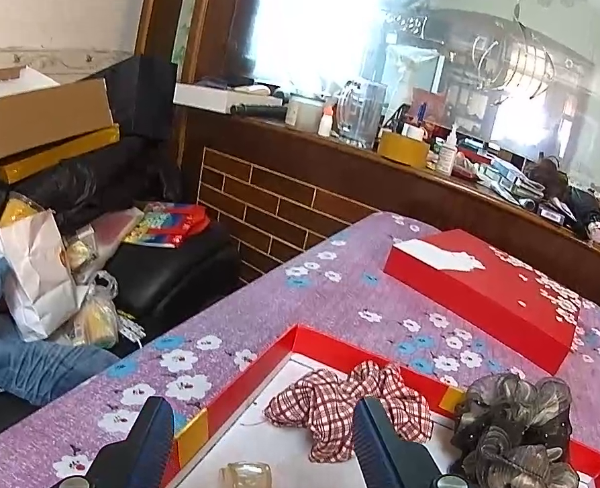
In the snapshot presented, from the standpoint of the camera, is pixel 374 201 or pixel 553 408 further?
pixel 374 201

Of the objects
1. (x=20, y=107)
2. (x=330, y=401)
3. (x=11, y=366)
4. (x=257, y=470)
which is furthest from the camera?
(x=20, y=107)

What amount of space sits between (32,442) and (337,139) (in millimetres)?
835

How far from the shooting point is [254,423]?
212 mm

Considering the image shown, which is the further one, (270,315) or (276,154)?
(276,154)

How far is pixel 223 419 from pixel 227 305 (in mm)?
142

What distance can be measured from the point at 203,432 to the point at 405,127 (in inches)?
34.13

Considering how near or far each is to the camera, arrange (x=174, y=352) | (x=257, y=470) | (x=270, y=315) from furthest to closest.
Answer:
(x=270, y=315) → (x=174, y=352) → (x=257, y=470)

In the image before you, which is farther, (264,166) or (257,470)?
(264,166)

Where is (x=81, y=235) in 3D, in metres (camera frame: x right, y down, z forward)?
(-0.482, -0.031, 0.828)

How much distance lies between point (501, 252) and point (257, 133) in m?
0.660

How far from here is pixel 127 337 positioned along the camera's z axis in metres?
0.766

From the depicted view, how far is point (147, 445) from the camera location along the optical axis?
3.36 inches

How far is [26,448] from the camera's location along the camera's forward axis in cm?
15.2

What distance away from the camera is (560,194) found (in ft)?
2.520

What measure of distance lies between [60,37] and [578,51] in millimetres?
1539

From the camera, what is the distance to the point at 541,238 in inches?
29.20

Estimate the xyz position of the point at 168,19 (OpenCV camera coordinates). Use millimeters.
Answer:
(-414, -769, 1190)

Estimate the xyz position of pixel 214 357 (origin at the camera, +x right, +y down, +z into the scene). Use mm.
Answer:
(-56, 74, 259)

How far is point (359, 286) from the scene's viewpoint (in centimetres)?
42.3

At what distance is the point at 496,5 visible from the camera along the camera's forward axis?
83.4 cm

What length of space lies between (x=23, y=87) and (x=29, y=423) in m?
1.157

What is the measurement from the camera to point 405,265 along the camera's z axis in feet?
1.522
